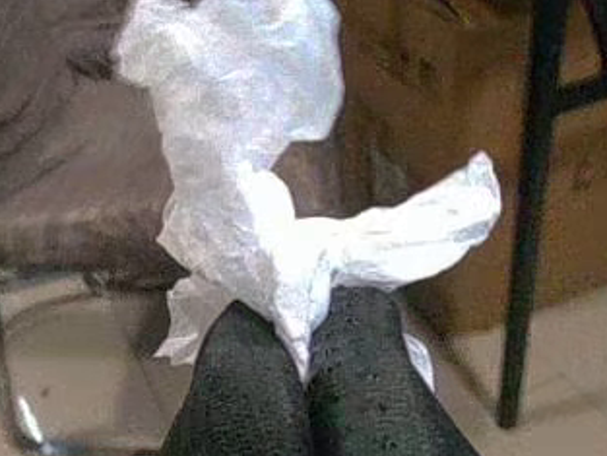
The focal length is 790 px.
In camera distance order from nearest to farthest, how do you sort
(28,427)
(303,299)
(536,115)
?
(303,299), (536,115), (28,427)

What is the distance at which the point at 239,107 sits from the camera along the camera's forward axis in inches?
4.20

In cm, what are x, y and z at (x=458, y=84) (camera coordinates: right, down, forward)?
(17.9, -16.6, 95.1)

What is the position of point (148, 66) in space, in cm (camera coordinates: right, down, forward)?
(-2.1, -2.1, 10.6)

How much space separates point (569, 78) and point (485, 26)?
12.2 cm

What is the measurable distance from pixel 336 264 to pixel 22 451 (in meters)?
1.082

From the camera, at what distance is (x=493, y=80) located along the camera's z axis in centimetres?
93.9

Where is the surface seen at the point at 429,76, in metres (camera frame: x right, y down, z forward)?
(0.154, -0.186, 1.007)

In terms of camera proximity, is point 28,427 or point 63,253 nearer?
point 63,253

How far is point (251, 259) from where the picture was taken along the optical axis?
9.3 centimetres

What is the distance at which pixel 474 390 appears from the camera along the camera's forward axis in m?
1.108

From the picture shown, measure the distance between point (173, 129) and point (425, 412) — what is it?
0.175ft

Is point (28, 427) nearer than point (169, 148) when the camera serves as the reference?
No

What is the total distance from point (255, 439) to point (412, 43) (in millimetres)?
1001

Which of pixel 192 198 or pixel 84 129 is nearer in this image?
pixel 192 198

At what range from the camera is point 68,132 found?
0.970 m

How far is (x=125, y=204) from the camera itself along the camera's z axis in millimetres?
822

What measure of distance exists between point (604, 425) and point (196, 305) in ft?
3.472

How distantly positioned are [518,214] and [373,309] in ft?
2.691

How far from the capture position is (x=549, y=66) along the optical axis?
79.5 centimetres

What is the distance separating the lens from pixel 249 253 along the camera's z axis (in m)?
0.094

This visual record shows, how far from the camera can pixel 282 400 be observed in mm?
70

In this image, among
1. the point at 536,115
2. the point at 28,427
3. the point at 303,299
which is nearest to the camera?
the point at 303,299
